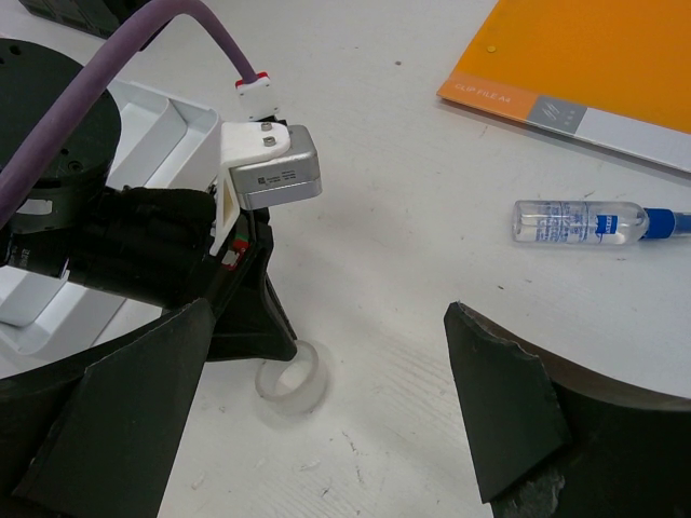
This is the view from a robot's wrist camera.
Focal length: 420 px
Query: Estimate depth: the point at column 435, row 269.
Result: 342 mm
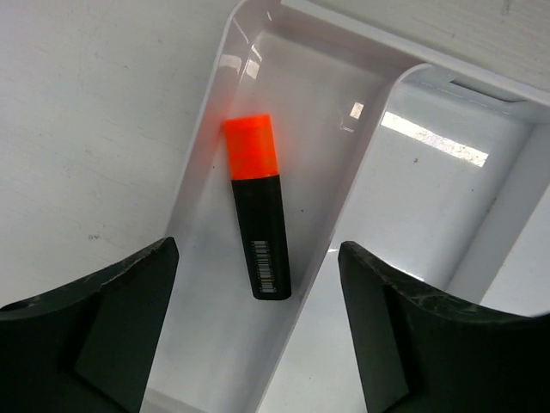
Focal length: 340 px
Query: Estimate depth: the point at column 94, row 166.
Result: 209 mm
